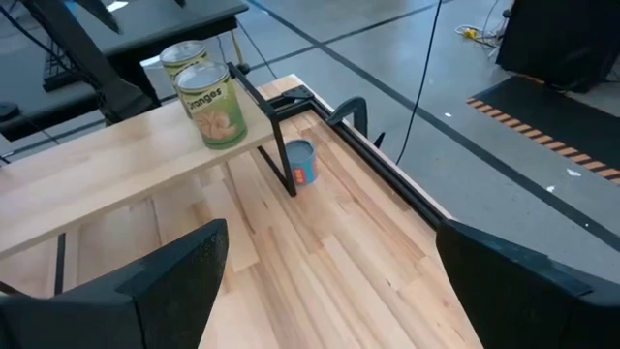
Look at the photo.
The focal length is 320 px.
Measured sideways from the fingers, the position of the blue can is 2.1 cm left.
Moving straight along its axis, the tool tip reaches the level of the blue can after 42.0 cm.
